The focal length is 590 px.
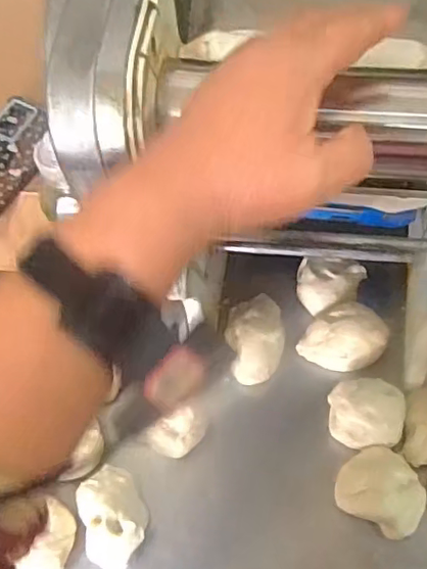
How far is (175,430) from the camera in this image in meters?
0.562

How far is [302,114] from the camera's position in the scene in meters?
0.265

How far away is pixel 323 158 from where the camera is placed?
0.865 ft

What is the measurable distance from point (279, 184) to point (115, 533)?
0.383 m

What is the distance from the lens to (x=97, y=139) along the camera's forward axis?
346mm

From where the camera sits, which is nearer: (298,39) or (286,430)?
(298,39)

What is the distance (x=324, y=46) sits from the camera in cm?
27.4

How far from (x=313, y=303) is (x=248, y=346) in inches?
3.46

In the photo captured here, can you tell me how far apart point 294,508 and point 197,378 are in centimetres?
34.2

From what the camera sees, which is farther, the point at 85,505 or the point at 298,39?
the point at 85,505

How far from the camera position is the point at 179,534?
0.557m

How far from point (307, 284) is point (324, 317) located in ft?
0.127

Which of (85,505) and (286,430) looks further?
(286,430)

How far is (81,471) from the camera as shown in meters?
0.570

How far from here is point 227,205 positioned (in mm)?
265

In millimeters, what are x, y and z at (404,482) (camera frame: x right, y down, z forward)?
(175, 182, 504)

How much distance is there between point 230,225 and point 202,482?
1.255 ft

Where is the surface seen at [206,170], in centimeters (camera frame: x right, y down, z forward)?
(-0.1, -4.3, 25.8)

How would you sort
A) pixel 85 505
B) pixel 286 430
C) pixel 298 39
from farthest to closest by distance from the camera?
pixel 286 430 > pixel 85 505 > pixel 298 39

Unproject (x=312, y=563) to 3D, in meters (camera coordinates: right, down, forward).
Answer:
(0.098, 0.278, 0.542)

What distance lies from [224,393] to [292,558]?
0.599 feet

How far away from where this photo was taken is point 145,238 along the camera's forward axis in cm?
26.0

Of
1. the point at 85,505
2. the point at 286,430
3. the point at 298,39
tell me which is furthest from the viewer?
the point at 286,430
